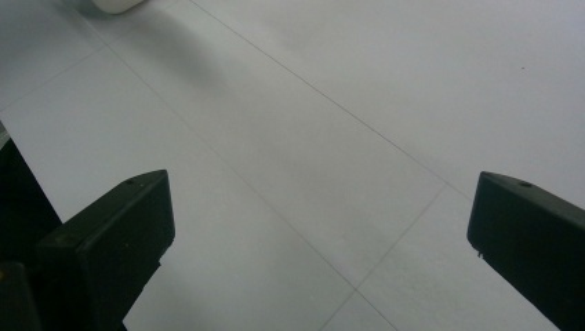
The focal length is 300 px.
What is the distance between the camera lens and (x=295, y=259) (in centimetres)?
18.3

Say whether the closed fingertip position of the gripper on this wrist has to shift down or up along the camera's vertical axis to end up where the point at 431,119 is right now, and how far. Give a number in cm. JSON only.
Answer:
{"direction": "up", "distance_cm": 4.3}

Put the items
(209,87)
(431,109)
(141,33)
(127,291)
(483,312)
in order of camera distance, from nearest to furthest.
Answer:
(127,291) < (483,312) < (431,109) < (209,87) < (141,33)

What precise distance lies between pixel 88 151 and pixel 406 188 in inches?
9.35

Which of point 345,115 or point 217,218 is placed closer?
point 217,218

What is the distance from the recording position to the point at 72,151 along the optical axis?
0.233 meters

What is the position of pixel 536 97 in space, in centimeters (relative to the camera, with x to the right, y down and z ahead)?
(18.2, -5.1, 22.1)

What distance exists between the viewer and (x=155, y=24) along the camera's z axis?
29.2 cm

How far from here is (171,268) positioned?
0.186 meters

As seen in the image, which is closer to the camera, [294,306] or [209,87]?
[294,306]

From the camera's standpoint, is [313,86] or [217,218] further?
[313,86]

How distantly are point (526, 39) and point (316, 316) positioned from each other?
0.274 meters

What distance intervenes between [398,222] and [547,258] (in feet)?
0.391

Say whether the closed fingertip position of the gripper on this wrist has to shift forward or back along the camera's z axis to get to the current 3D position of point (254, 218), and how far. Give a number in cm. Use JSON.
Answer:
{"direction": "forward", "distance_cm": 8.4}

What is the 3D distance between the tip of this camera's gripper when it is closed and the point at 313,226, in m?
0.084

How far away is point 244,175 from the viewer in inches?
8.31

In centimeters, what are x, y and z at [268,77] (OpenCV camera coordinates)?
(-1.9, -7.4, 25.0)

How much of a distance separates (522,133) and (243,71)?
216 millimetres

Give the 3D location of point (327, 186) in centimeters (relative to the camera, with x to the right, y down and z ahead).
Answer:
(2.5, 1.4, 20.2)

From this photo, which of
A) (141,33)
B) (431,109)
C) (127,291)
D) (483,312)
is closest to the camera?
(127,291)

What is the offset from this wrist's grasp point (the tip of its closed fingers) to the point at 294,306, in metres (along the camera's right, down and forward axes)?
(-0.007, 0.072, 0.059)

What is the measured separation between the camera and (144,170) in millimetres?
220

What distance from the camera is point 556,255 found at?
6.7 cm

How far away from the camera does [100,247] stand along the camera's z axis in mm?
57

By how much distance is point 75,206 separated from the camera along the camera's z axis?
8.30 inches
